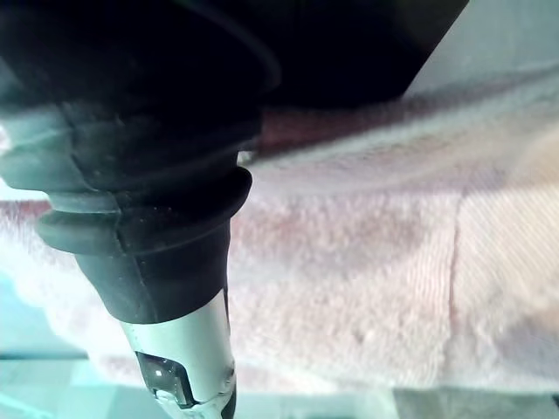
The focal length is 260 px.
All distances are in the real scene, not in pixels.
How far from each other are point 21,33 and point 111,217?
3.2 cm

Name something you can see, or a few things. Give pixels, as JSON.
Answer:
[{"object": "towel", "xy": [349, 261]}]

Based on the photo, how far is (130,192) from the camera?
54 millimetres

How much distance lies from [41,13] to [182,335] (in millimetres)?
65

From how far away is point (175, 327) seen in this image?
0.211ft

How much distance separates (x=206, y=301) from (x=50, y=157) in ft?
0.14

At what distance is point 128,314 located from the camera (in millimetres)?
62

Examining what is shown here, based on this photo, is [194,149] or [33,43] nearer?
[33,43]

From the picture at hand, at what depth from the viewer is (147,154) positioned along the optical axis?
51mm

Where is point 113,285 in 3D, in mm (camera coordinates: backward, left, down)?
(-58, 35, 14)

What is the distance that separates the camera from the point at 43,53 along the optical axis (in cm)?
3.6

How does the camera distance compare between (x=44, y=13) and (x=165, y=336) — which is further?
(x=165, y=336)

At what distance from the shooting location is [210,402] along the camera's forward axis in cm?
8.1

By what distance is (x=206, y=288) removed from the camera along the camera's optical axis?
0.212 ft

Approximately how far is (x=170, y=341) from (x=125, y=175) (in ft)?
0.14

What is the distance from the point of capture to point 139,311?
6.1 cm

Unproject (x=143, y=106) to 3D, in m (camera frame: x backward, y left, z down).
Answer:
(-0.047, 0.023, -0.020)
